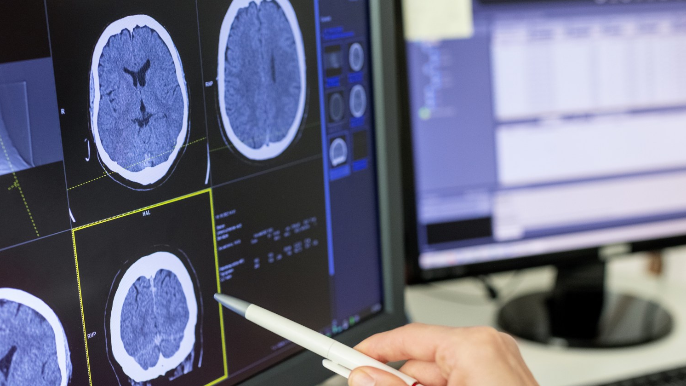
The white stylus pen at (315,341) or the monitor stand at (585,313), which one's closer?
white stylus pen
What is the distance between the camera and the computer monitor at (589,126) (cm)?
120.1
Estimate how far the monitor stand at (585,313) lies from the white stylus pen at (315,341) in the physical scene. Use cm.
63.4
